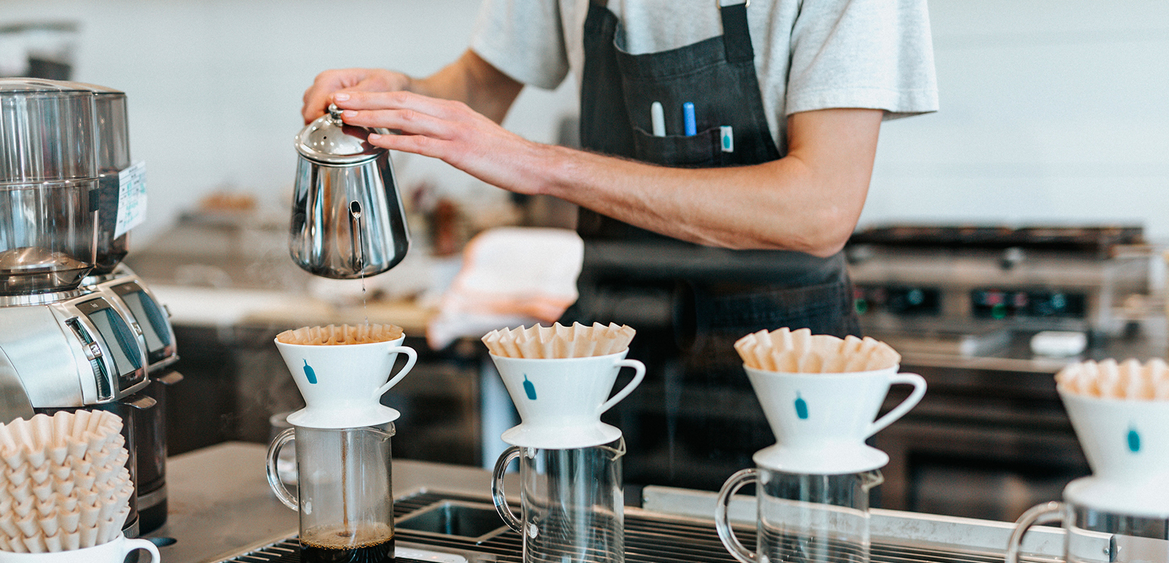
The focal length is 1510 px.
Can you tell how far the kettle lid at pixel (336, 140) is from the camera? A rough figure will do.
Answer:
4 feet, roughly.
The white ceramic pour-over dripper at pixel (827, 417) or the point at (348, 240), which one's closer?
Answer:
The white ceramic pour-over dripper at pixel (827, 417) is closest.
What is the distance between the camera and the stainless steel kettle at pixel (345, 204)? A rough figure will do.
Answer:
Estimated at 4 feet.
Of the point at (626, 259) and the paper coffee filter at pixel (814, 352), which is a longer way from the camera?
Answer:
The point at (626, 259).
What depth would a depth sensor at the camera report for the point at (895, 3)? A rough figure will do.
Answer:
About 5 feet from the camera.
Guess how far the point at (817, 121) is from the lens. A rough figure will do.
Answer:
Its depth is about 5 feet.
